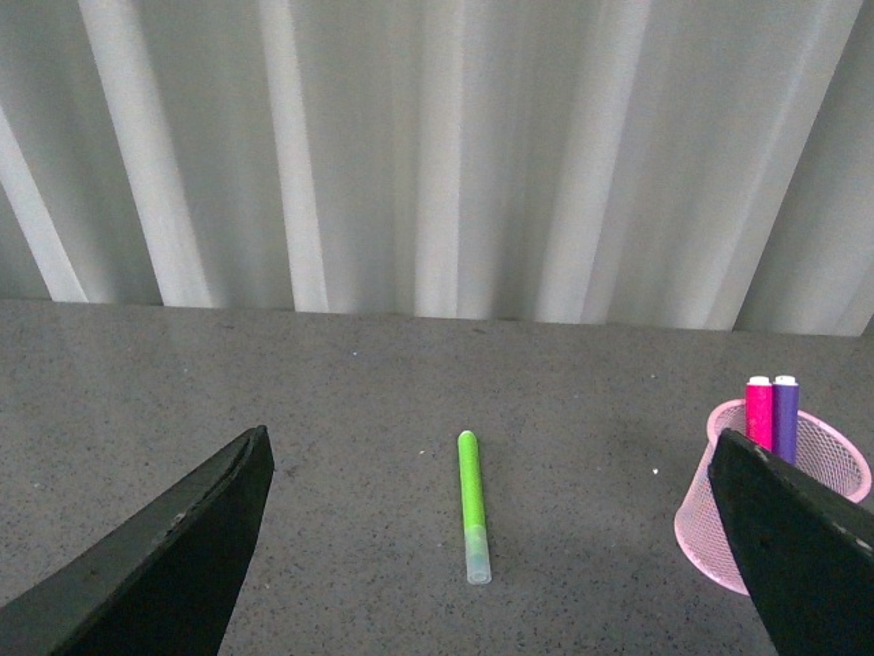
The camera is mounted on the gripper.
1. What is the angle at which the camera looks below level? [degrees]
31
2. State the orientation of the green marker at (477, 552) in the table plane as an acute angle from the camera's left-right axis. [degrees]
89
